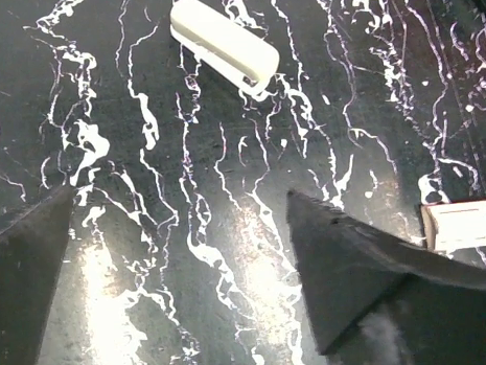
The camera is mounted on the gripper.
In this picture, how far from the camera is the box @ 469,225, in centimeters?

36.0cm

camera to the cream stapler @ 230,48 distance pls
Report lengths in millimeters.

335mm

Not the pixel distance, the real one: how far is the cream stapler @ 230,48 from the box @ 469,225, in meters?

0.265m

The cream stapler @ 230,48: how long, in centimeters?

10.4cm

